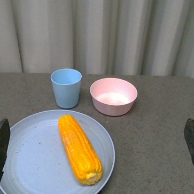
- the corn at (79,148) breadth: 4.8 centimeters
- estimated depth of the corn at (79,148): 37.8 centimeters
